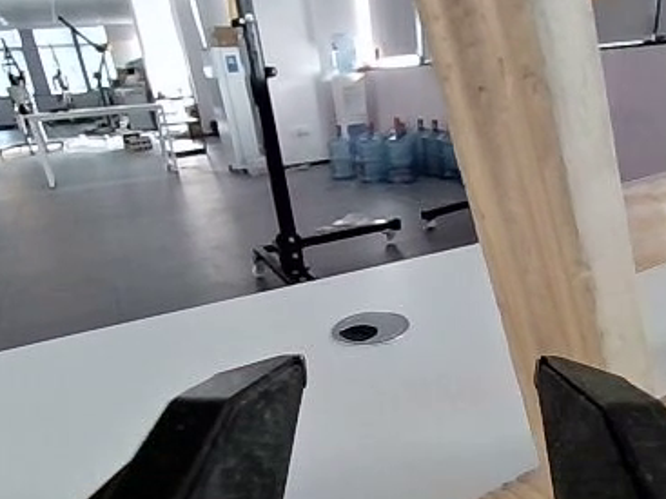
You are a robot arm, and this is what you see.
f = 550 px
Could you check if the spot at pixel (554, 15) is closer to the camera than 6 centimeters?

no

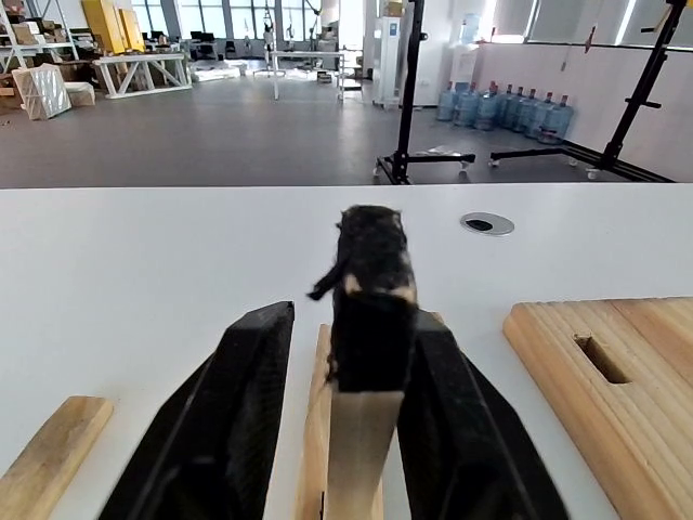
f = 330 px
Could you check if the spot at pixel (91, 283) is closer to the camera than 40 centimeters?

yes

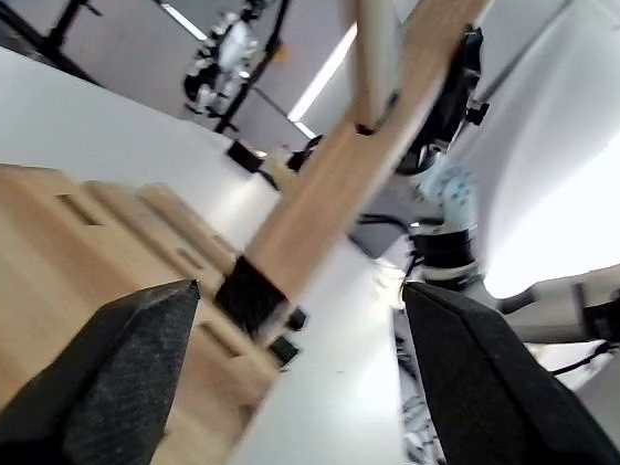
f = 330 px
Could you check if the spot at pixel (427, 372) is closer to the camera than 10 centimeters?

yes

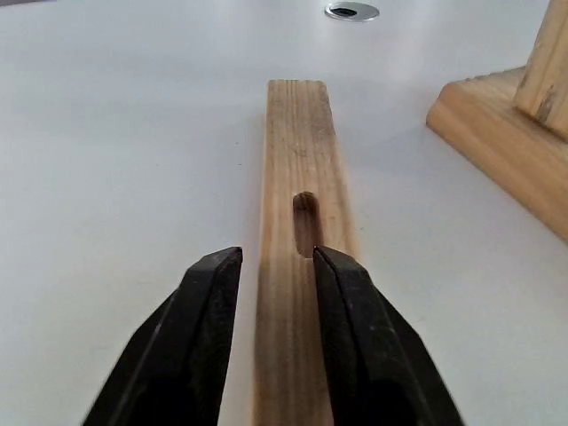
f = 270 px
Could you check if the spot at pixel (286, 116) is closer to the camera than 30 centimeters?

yes

